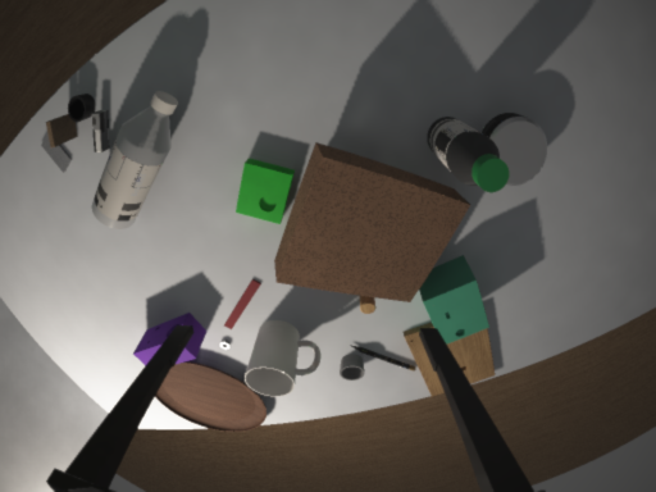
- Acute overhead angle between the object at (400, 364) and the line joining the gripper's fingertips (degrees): 29
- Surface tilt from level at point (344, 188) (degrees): 13
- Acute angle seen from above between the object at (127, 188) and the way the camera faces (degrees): 36
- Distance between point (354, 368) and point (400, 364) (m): 0.083
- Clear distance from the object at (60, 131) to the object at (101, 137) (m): 0.048
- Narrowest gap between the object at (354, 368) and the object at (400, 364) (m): 0.014
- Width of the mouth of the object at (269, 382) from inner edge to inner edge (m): 0.072
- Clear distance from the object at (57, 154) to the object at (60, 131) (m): 0.030
